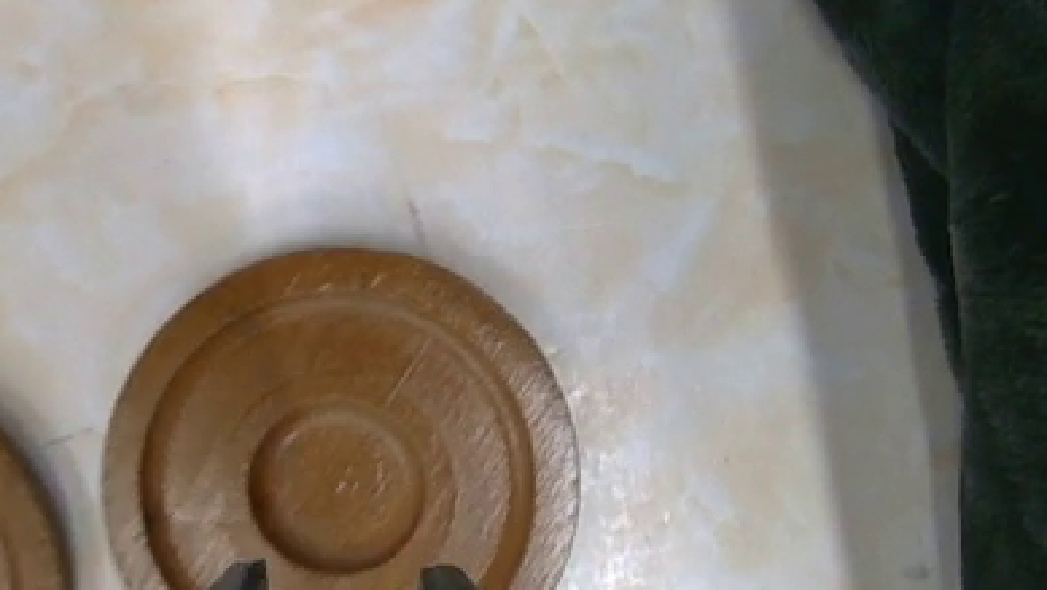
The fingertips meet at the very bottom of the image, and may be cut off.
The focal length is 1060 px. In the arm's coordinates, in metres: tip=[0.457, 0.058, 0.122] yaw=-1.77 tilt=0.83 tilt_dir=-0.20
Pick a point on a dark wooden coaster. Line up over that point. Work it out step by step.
Dark wooden coaster: pixel (343, 416)
Where the gripper would land: (347, 505)
Gap right in the picture ~ -0.001 m
Gap up in the picture ~ 0.020 m
Picture right, in the arm's axes = (cos(yaw), sin(yaw)) = (cos(-1.77), sin(-1.77)) = (-0.198, -0.980)
Picture up, in the arm's axes = (-sin(yaw), cos(yaw)) = (0.980, -0.198)
Move = gap right * picture right + gap up * picture up = -0.001 * (-0.198, -0.980) + 0.020 * (0.980, -0.198) = (0.020, -0.003) m
New position = tip + move = (0.457, 0.058) + (0.020, -0.003) = (0.477, 0.055) m
Length of the move = sqrt(0.020**2 + (-0.003)**2) = 0.02022 m
Lined up to begin with (within 0.02 m)? 0.02022 >= 0.02, so no
